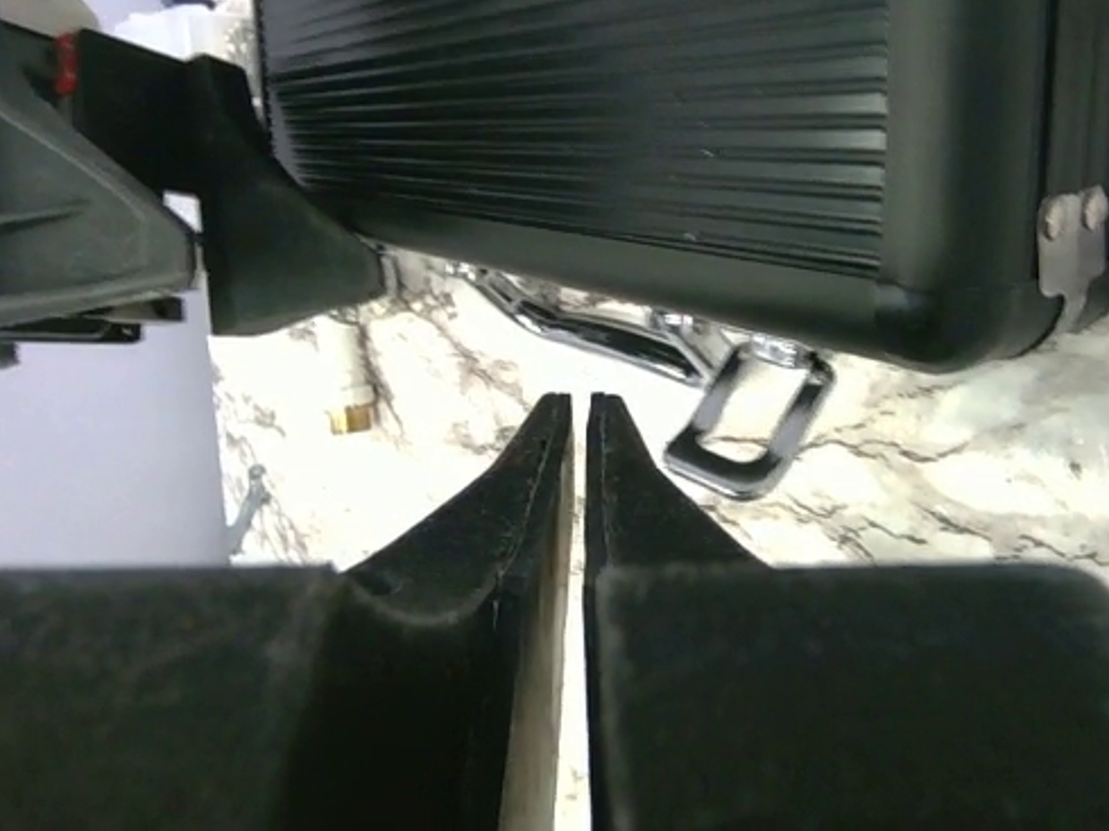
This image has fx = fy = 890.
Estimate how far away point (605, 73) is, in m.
0.173
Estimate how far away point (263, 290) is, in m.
0.283
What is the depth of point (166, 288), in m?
0.211
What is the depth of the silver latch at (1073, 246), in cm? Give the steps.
Actual span ≈ 2.1 cm
Opposite edges: (1073, 193), (1073, 324)
Apparent span = 324 − 193 = 131 px
Distance from the camera = focal length × actual span / apparent span = 890 × 2.1 / 131 = 14.3 cm
